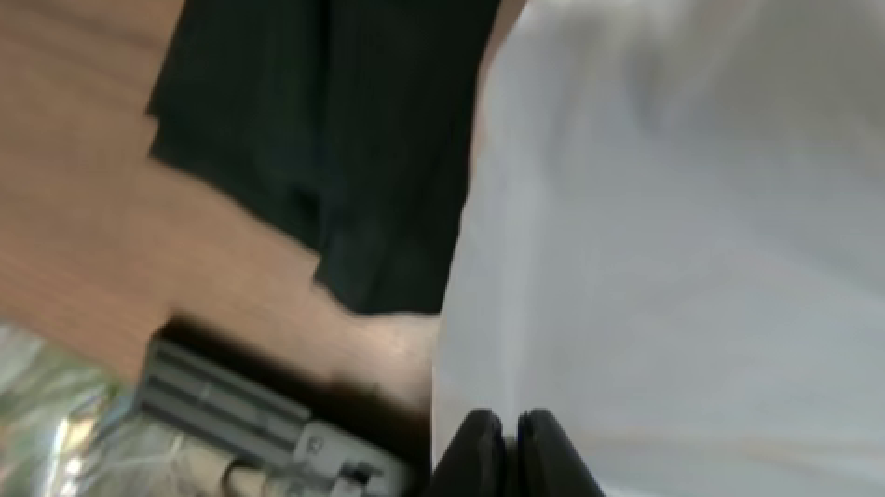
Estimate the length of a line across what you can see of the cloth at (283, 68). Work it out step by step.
Physical size ≈ 15.4 cm
Edges: (172, 45), (473, 108)
Apparent size = √((473 - 172)² + (108 - 45)²) = 308 px
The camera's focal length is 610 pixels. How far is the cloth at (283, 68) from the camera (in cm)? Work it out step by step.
Distance = focal length · physical size / apparent size = 610 · 15.4 / 308 = 30.5 cm
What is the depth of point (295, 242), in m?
0.33
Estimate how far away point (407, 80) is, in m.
0.28
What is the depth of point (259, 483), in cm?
33.7
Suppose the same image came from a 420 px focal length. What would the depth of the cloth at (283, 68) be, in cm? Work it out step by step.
Distance = focal length · physical size / apparent size = 420 · 15.4 / 308 = 21.0 cm
